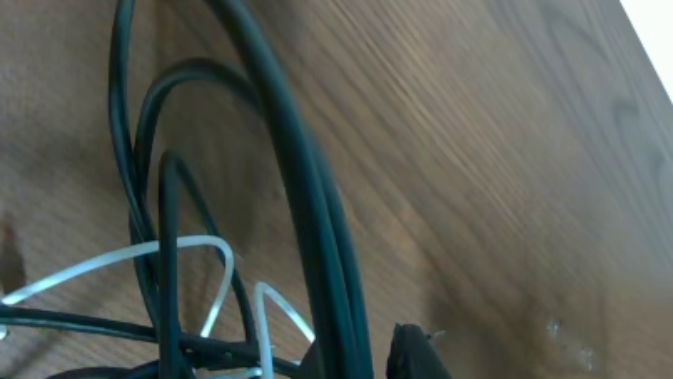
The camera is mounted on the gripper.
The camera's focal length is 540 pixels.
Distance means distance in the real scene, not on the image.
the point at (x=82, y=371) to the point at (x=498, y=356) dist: 27.4 cm
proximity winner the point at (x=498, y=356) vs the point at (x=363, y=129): The point at (x=363, y=129)
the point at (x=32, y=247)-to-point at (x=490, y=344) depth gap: 16.4 cm
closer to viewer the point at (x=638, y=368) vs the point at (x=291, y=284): The point at (x=291, y=284)
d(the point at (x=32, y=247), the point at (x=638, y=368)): 53.6 cm
